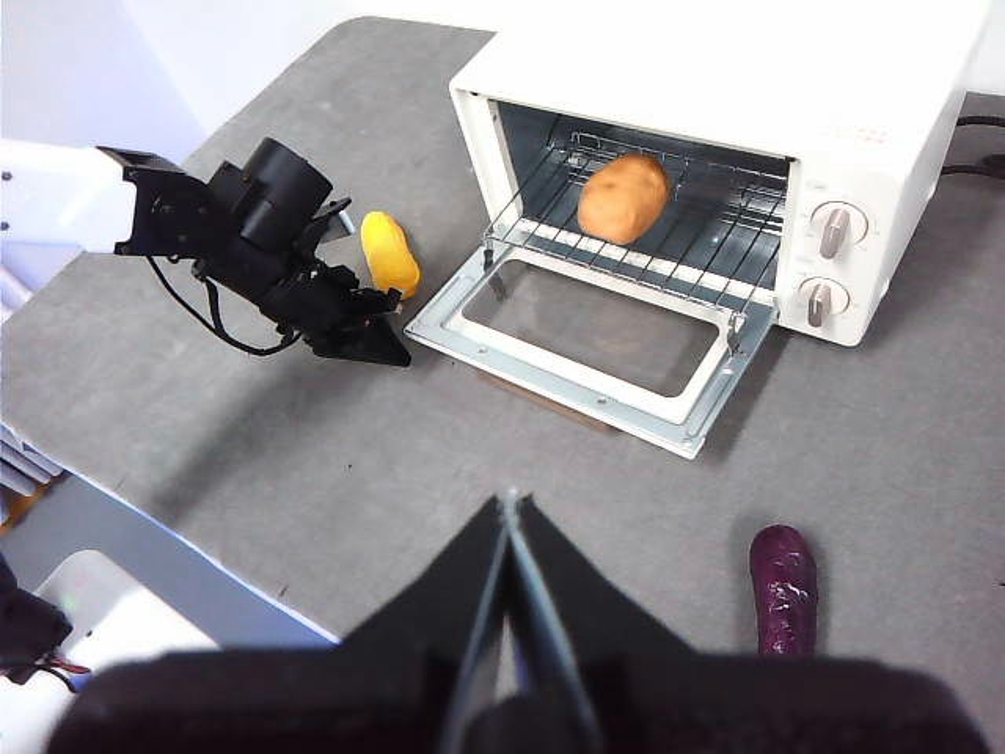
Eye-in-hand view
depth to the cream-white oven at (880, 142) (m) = 0.458
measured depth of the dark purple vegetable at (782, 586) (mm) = 464
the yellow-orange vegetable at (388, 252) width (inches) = 1.9
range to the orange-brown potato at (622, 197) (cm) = 58.0
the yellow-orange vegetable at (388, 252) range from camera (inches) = 29.0
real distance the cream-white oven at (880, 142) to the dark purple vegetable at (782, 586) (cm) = 29.4
